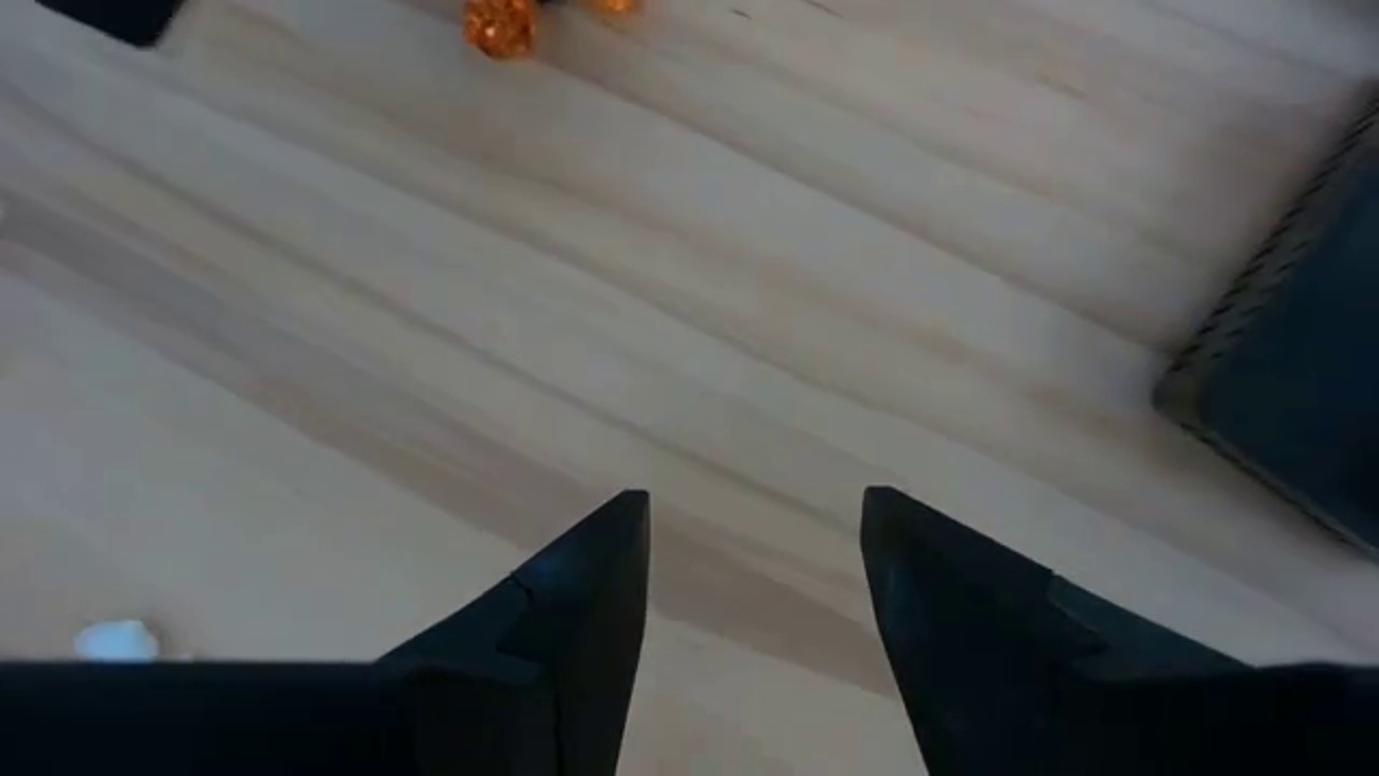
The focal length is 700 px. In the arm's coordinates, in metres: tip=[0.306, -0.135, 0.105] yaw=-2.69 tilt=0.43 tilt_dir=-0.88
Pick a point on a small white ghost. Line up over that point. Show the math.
Small white ghost: at (113, 643)
Where the gripper would land: (768, 471)
Error right in the image: about -0.209 m
Error up in the image: about -0.055 m
Image right, in the arm's axes = (cos(yaw), sin(yaw)) = (cos(-2.69), sin(-2.69)) = (-0.900, -0.436)
Image up, in the arm's axes = (-sin(yaw), cos(yaw)) = (0.436, -0.900)
Move = error right * image right + error up * image up = -0.209 * (-0.900, -0.436) + (-0.055) * (0.436, -0.900) = (0.164, 0.141) m
New position = tip + move = (0.306, -0.135) + (0.164, 0.141) = (0.470, 0.006) m
Distance to move = sqrt(0.164^2 + 0.141^2) = 0.216 m
Lined up before moving (within 0.02 m)? 0.216 >= 0.02, so no
